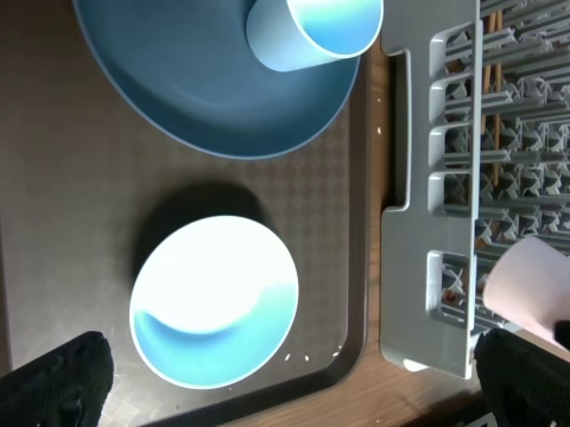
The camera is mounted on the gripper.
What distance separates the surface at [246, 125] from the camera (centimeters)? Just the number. 29.7
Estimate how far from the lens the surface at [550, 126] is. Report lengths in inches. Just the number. 19.8
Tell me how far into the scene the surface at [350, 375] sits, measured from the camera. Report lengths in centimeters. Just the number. 39.1
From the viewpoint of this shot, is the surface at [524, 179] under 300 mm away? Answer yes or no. No.
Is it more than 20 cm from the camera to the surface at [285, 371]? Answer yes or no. Yes.
